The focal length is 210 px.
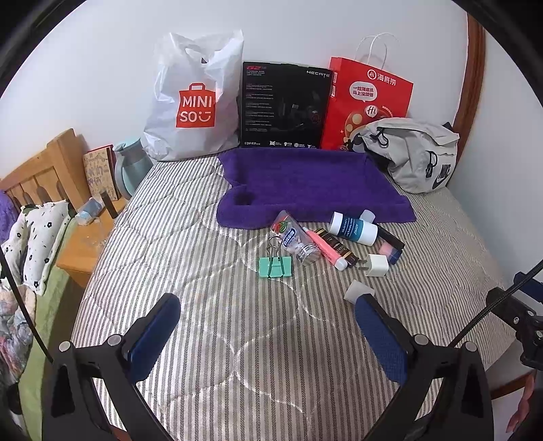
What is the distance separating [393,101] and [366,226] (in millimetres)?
384

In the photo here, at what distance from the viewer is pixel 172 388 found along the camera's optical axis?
6.39 inches

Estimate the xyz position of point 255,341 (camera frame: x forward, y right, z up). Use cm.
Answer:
(21.0, -1.4, -11.8)

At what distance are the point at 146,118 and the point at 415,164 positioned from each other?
0.65 m

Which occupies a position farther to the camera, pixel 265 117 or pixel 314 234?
pixel 265 117

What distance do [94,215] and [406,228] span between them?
0.91 m

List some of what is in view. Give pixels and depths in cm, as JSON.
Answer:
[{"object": "striped bed", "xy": [210, 305], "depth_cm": 23.6}, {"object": "purple towel", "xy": [305, 183], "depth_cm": 41.1}]

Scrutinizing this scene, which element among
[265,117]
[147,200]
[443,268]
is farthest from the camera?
[265,117]

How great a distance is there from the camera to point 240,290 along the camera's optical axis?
0.25 m

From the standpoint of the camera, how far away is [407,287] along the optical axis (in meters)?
0.26

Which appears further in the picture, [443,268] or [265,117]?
[265,117]

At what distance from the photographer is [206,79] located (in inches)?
13.16

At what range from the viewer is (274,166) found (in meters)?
0.45

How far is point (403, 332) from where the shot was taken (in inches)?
2.66

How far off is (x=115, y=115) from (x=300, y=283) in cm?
74.0

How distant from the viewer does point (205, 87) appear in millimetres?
337

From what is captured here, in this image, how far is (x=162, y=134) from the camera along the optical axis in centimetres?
40.4

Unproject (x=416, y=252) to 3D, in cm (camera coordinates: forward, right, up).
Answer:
(30.7, 26.8, -3.1)
